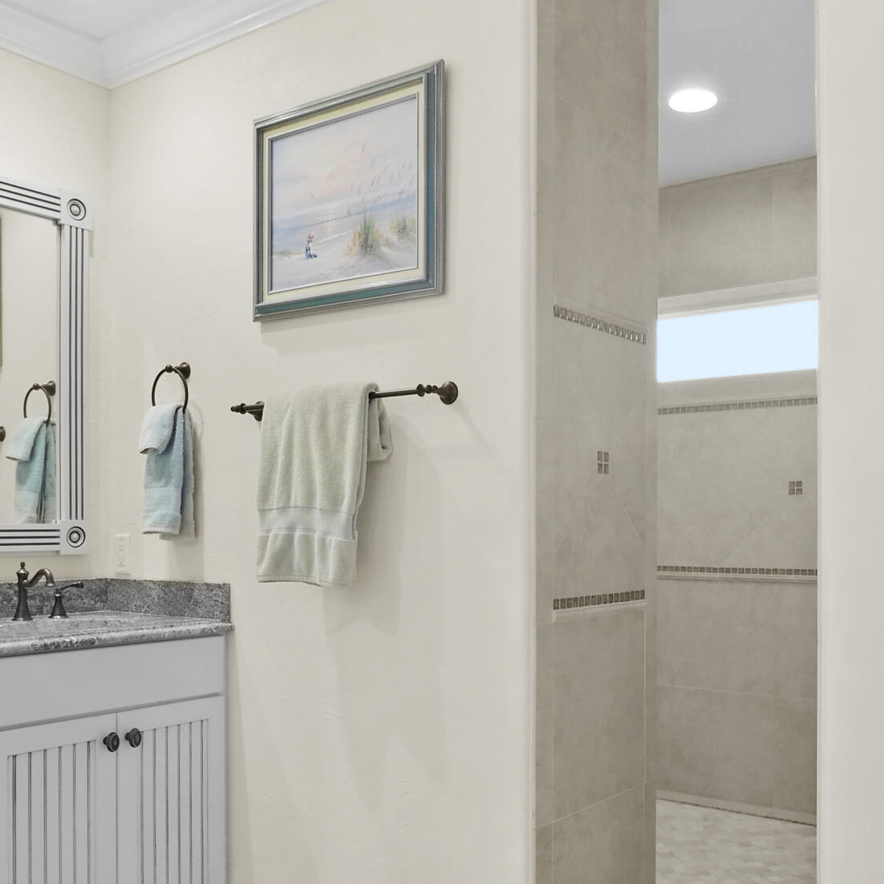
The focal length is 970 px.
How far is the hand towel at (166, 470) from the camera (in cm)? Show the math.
Endpoints: (166, 405), (168, 534)
True size ≈ 36.1 cm
Apparent size = √((168 − 166)² + (534 − 405)²) = 129 px
Distance = focal length × true size ÷ apparent size = 970 × 36.1 ÷ 129 = 271.4 cm
